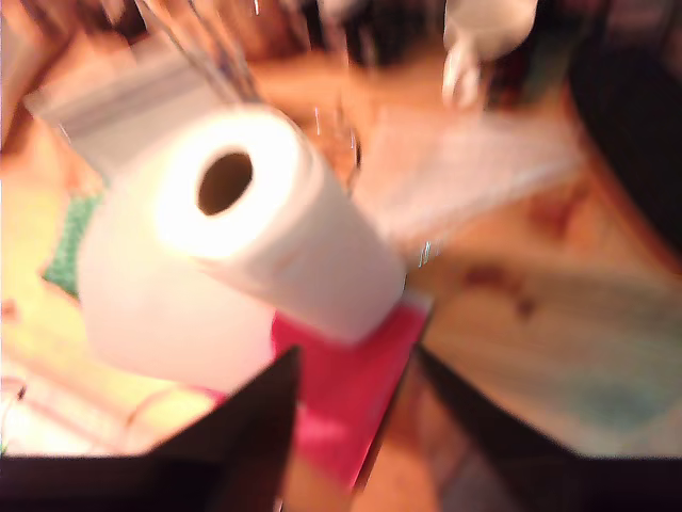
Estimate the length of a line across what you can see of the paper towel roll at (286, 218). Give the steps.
Real size ≈ 8.5 cm
Endpoints: (242, 289), (323, 162)
Size in the image = √((323 − 242)² + (289 − 162)²) = 151 px
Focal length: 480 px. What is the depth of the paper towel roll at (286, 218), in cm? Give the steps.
Distance from the camera = focal length × real size ÷ size in the image = 480 × 8.5 ÷ 151 = 27.0 cm
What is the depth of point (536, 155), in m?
0.43
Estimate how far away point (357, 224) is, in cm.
30.7
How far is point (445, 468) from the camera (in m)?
0.10
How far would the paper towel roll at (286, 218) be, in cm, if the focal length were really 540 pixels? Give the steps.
Distance from the camera = focal length × real size ÷ size in the image = 540 × 8.5 ÷ 151 = 30.4 cm
